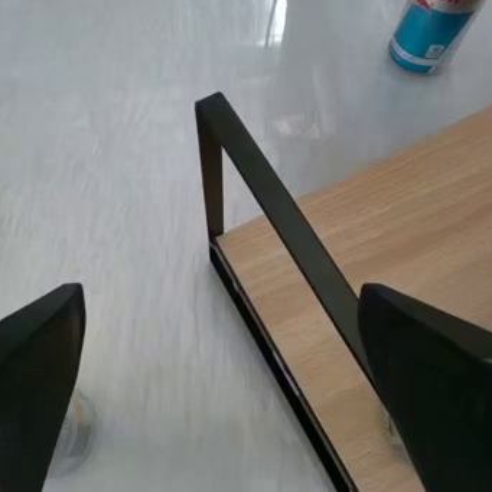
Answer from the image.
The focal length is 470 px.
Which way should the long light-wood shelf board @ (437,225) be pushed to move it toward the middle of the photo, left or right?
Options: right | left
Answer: left
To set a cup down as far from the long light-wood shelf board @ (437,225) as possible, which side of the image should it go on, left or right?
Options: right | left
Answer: left
